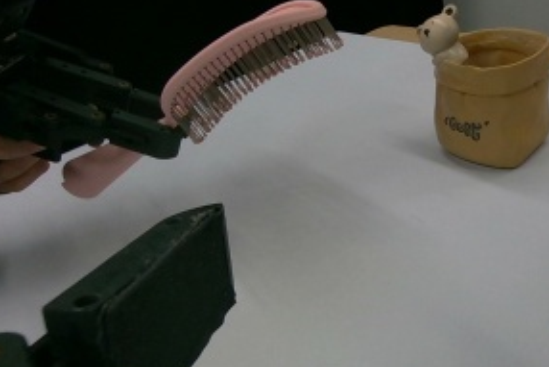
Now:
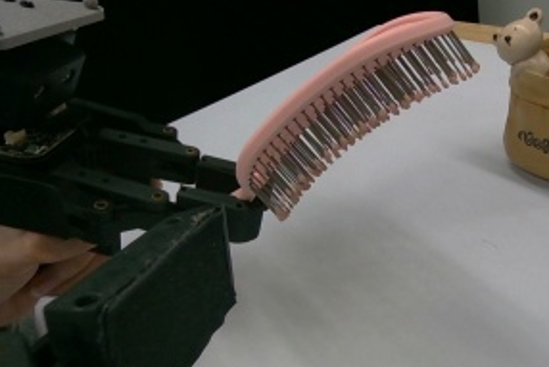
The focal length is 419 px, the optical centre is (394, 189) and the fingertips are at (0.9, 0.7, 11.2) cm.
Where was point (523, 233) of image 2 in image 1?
[446, 208]
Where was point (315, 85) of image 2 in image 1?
[220, 45]
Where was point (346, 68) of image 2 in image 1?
[241, 36]
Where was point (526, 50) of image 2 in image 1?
[443, 42]
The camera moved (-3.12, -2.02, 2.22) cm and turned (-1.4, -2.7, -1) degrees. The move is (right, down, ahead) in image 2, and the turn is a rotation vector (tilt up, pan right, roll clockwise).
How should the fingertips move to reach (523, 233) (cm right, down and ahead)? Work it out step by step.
Same point in image 1: (446, 208)
Lens distortion: small
Without the rotation = (446, 208) rotated by (1.4, 2.7, 1) degrees = (466, 199)
Disparity in x = 466 − 523 = -57 px
Pixels from centre = 466 − 394 = 72 px
Depth = (focal length × move right − pixels from centre × move ahead) ÷ disparity = (419 × (-3.12) − 72 × 2.22) ÷ (-57) = (-1307.28 − 159.84) ÷ (-57) = -1467.12 ÷ (-57) = 25.7 cm
Right of the camera = (x − centre x) × depth ÷ focal length = (523 − 394) × 25.7 ÷ 419 = 7.9 cm
Down from the camera = (y − centre y) × depth ÷ focal length = (233 − 189) × 25.7 ÷ 419 = 2.7 cm
Offset = (right, down, depth) − fingertips = (7.9, 2.7, 25.7) − (0.9, 0.7, 11.2) = (7.0, 2.0, 14.5) cm
Is that point where the fingertips would close? no
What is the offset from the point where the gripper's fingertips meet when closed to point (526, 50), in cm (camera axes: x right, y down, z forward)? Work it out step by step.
Same point in image 1: (443, 42)
Lens distortion: small
Without the rotation = (443, 42) rotated by (1.4, 2.7, 1) degrees = (466, 30)
Disparity in x = 466 − 526 = -60 px
Pixels from centre = 466 − 394 = 72 px
Depth = (focal length × move right − pixels from centre × move ahead) ÷ disparity = (419 × (-3.12) − 72 × 2.22) ÷ (-60) = (-1307.28 − 159.84) ÷ (-60) = -1467.12 ÷ (-60) = 24.5 cm
Right of the camera = (x − centre x) × depth ÷ focal length = (526 − 394) × 24.5 ÷ 419 = 7.7 cm
Down from the camera = (y − centre y) × depth ÷ focal length = (50 − 189) × 24.5 ÷ 419 = -8.1 cm
Offset = (right, down, depth) − fingertips = (7.7, -8.1, 24.5) − (0.9, 0.7, 11.2) = (6.8, -8.8, 13.3) cm
Is that point where the fingertips would close? no
